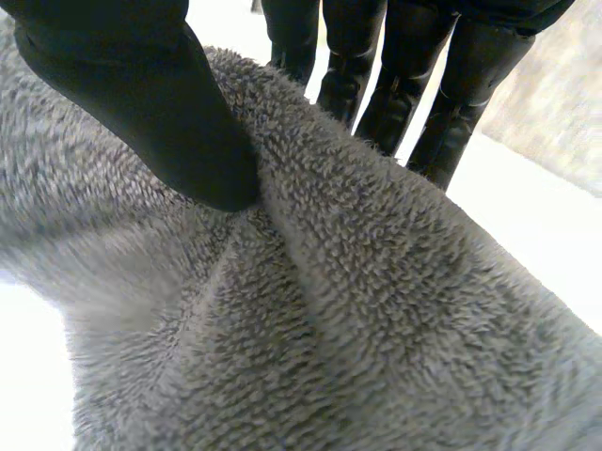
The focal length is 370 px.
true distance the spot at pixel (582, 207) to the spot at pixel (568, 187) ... 0.053 m.
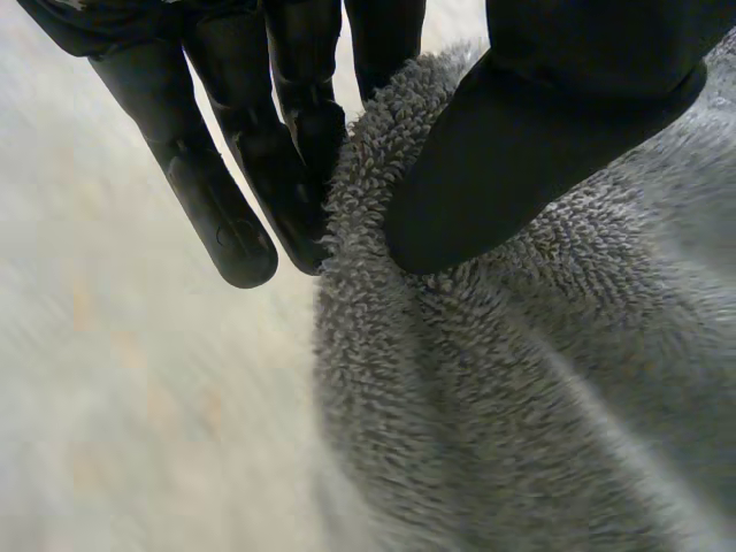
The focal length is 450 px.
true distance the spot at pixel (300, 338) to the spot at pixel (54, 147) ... 0.427 m.
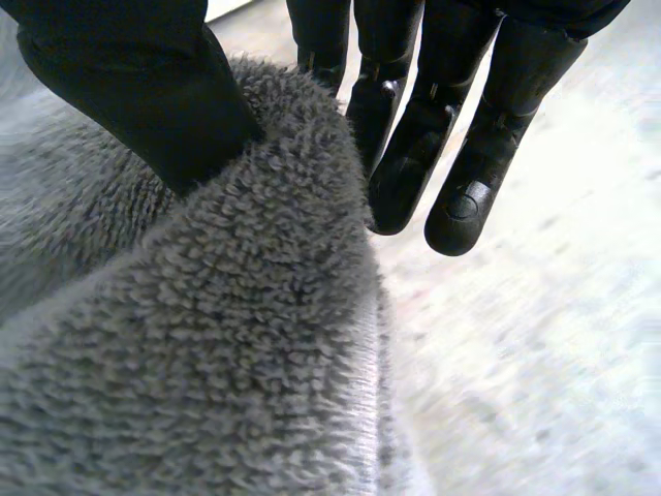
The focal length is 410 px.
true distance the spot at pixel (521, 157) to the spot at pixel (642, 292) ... 0.275 m.
